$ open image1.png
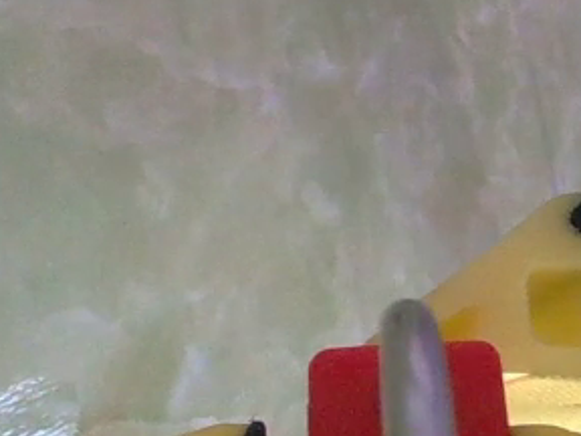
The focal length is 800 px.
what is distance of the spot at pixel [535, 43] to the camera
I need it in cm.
Somewhere near 47.1cm.
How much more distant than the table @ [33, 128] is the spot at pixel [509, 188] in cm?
Looks like 21.6cm.
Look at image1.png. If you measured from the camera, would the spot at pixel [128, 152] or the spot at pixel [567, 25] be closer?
Going with the spot at pixel [128, 152].
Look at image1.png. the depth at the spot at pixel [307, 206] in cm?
I'd estimate 31.7cm.
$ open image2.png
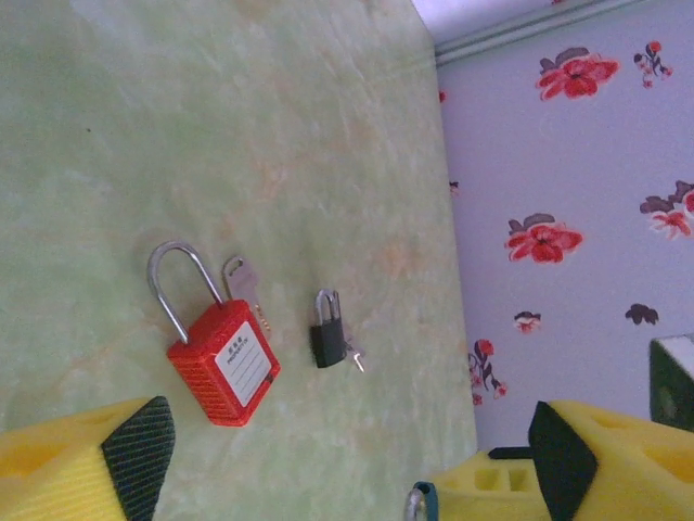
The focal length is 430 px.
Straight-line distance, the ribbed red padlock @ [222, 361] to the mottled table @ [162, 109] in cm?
That's roughly 11.9cm.
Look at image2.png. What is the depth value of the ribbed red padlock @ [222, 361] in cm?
Looks like 18.5cm.
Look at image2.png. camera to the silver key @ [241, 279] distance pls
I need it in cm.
The camera is 23.0cm from the silver key @ [241, 279].
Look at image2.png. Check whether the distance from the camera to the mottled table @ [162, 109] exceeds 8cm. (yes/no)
yes
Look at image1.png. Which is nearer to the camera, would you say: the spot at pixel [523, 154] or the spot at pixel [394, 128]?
The spot at pixel [394, 128] is closest.
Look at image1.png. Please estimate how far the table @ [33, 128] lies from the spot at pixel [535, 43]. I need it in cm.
Looks like 33.8cm.
